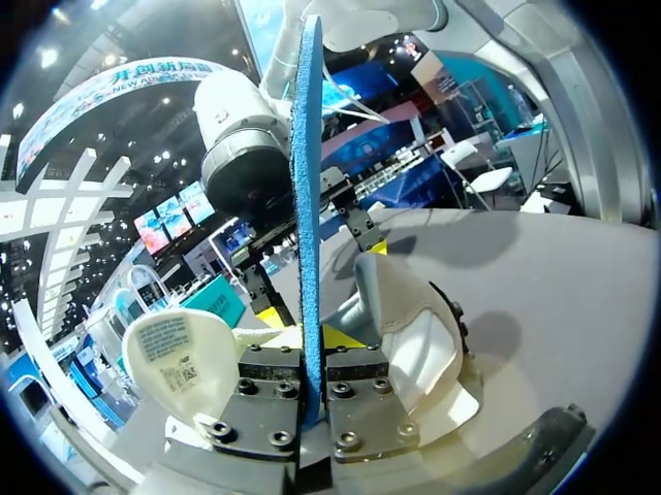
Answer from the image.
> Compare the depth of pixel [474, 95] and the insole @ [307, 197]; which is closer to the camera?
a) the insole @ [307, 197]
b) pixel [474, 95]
a) the insole @ [307, 197]
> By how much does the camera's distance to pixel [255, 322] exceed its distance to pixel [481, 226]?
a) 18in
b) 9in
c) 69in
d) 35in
b) 9in
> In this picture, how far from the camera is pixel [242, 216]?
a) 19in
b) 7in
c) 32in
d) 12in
b) 7in
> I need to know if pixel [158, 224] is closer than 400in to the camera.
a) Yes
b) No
a) Yes
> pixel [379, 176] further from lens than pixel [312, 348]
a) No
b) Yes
b) Yes
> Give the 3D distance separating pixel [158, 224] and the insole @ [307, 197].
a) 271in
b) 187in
a) 271in
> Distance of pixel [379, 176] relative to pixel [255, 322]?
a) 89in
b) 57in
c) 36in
a) 89in
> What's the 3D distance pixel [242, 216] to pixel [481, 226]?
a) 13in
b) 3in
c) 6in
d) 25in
a) 13in
